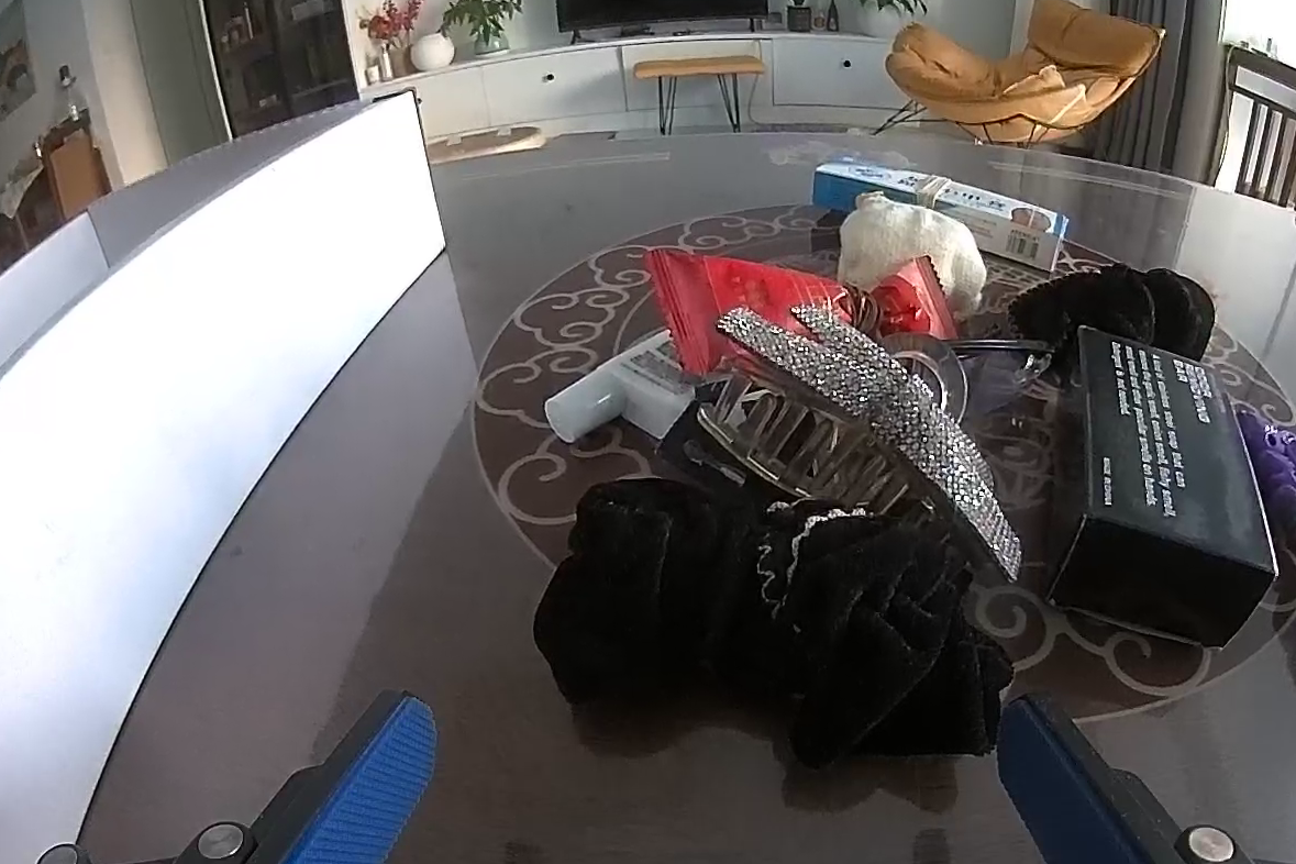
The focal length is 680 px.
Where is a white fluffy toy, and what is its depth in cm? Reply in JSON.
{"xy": [919, 241], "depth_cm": 24.6}
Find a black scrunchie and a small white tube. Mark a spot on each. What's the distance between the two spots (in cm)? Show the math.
Black scrunchie: pixel (771, 608), depth ≈ 13.4 cm
Small white tube: pixel (606, 398), depth ≈ 21.6 cm
Offset across the image ≈ 7.2 cm
Depth offset = 21.6 - 13.4 = 8.2 cm
Total distance = sqrt(offset across the image^2 + depth offset^2) = sqrt(7.2^2 + 8.2^2) = 10.9 cm
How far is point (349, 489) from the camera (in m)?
0.21
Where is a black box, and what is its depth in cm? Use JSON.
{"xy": [1155, 487], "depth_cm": 14.4}
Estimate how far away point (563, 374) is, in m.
0.25
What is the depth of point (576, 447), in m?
0.22
